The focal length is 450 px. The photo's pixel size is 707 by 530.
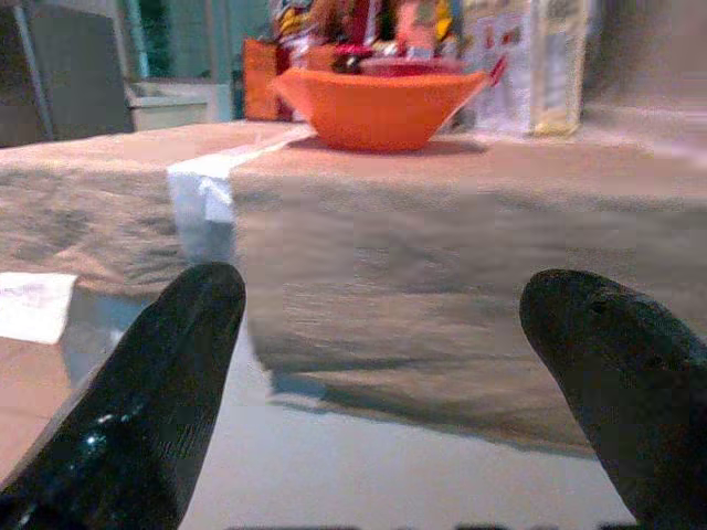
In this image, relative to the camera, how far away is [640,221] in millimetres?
239

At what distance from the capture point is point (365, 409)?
34.4 centimetres

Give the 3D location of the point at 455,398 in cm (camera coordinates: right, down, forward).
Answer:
(7.0, 9.5, 31.2)

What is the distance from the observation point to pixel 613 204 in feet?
0.79

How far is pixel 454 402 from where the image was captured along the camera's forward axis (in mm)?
314

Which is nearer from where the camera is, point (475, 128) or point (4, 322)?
point (4, 322)

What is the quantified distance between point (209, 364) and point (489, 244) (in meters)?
0.21

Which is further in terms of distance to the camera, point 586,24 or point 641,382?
point 586,24

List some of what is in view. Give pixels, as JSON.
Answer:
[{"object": "bowl", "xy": [376, 105]}]

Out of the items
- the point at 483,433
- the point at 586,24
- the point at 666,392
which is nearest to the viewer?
the point at 666,392

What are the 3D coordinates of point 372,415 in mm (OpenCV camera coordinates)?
(13, 120, 348)

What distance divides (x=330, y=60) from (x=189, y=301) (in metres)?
0.63

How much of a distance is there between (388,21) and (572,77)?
10.87 inches

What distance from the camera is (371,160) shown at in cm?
31.9

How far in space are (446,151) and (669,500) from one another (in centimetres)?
33.5

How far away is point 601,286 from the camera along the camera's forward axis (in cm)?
8.2

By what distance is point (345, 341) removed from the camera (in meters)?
0.30

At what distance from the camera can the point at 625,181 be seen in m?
0.26
